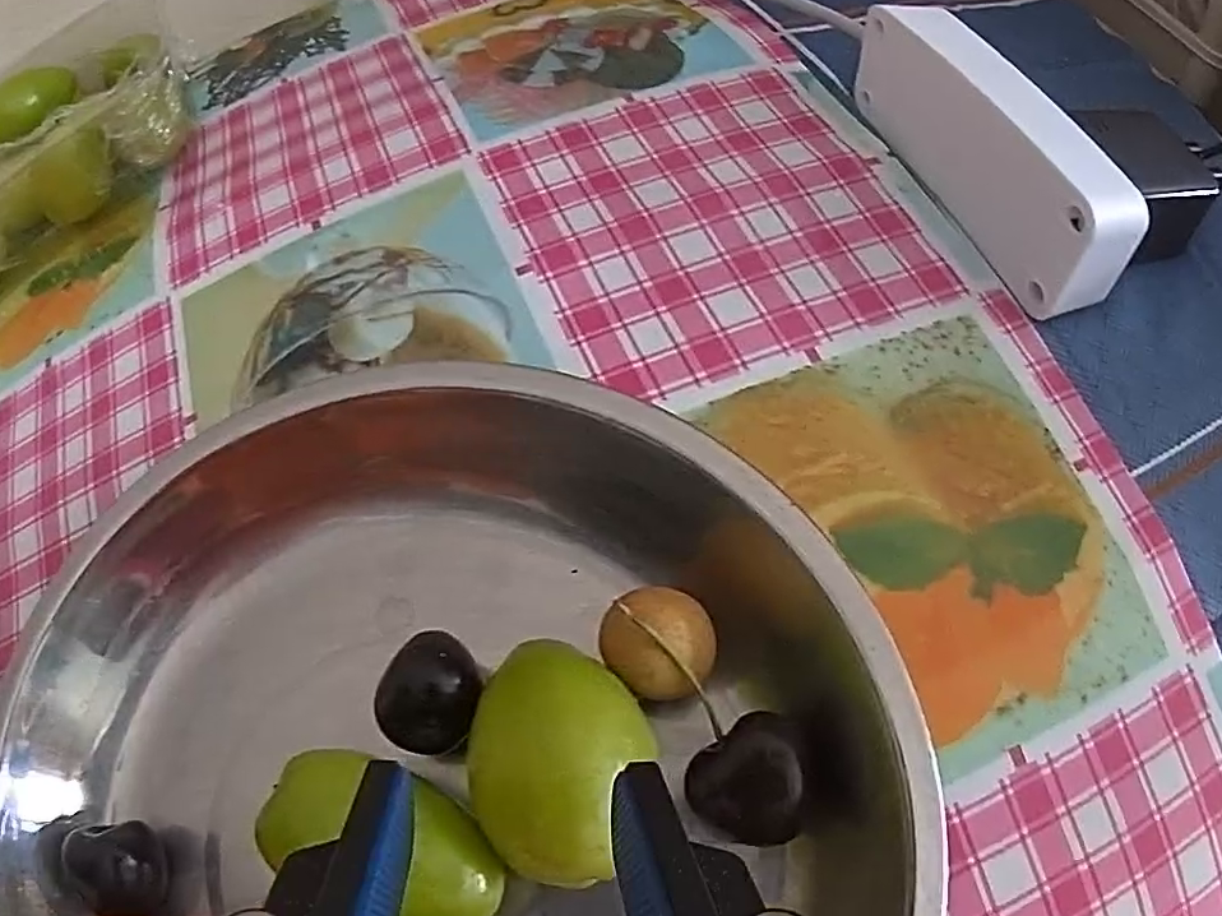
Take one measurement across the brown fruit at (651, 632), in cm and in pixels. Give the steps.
True size ≈ 2.6 cm
Opposite edges: (617, 598), (702, 683)
Size in the image = √((702 − 617)² + (683 − 598)²) = 120 px
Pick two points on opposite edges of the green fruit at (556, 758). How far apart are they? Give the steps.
True size ≈ 4.6 cm
Opposite edges: (514, 871), (594, 660)
Size in the image = √((594 − 514)² + (871 − 660)²) = 226 px
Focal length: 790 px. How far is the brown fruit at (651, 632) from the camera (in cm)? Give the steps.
Distance from the camera = focal length × true size / size in the image = 790 × 2.6 / 120 = 17.1 cm
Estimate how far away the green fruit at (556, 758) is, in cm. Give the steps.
Distance from the camera = focal length × true size / size in the image = 790 × 4.6 / 226 = 16.1 cm
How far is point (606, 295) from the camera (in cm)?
22.4
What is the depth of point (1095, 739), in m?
0.150
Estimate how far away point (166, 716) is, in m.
0.207
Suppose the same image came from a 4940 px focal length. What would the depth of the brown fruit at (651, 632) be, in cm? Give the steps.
Distance from the camera = focal length × true size / size in the image = 4940 × 2.6 / 120 = 107.0 cm
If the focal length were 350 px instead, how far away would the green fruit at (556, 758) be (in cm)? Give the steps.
Distance from the camera = focal length × true size / size in the image = 350 × 4.6 / 226 = 7.1 cm
